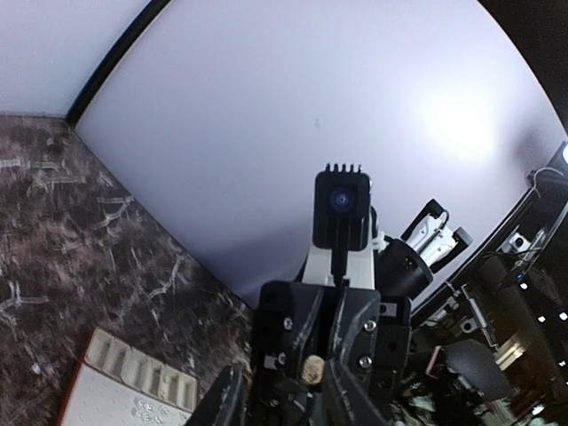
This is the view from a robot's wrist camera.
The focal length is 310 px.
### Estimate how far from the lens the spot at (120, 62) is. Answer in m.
0.649 metres

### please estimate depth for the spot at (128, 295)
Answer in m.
0.412 metres

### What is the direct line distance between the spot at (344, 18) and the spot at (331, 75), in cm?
14.9 centimetres

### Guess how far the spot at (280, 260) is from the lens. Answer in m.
0.706 metres

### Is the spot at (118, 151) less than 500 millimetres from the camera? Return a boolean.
false

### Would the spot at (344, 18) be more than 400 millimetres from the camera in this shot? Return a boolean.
true

